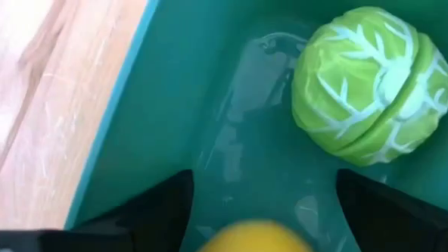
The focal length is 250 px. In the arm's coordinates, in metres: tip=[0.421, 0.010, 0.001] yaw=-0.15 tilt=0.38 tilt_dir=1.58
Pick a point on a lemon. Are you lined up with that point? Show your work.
Lemon: at (250, 246)
Going straight down, the gripper lands at: (264, 177)
Error right in the picture ≈ -0.005 m
Error up in the picture ≈ -0.018 m
Picture right, in the arm's axes = (cos(yaw), sin(yaw)) = (cos(-0.15), sin(-0.15)) = (0.989, -0.149)
Picture up, in the arm's axes = (-sin(yaw), cos(yaw)) = (0.149, 0.989)
Move = error right × picture right + error up × picture up = -0.005 × (0.989, -0.149) + (-0.018) × (0.149, 0.989) = (-0.008, -0.017) m
Target = tip + move = (0.421, 0.010) + (-0.008, -0.017) = (0.413, -0.007) m
Length of the move = √((-0.008)² + (-0.017)²) = 0.019 m
Lined up (within 0.02 m)? 0.019 < 0.02, so yes
